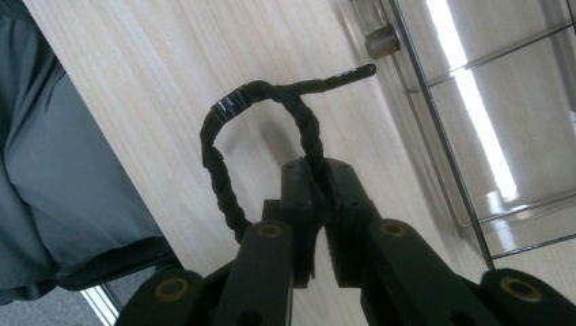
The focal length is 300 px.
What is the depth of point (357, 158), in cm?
13.6
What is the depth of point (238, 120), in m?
0.14
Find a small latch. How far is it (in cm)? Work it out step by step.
Position in the image: (381, 41)
Endpoints: (366, 48), (397, 35)
Span in pixels = √((397 - 366)² + (48 - 35)²) = 34 px
Physical span ≈ 1.2 cm
Distance from the camera = focal length × physical span / span in pixels = 300 × 1.2 / 34 = 10.6 cm
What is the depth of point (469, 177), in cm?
13.2
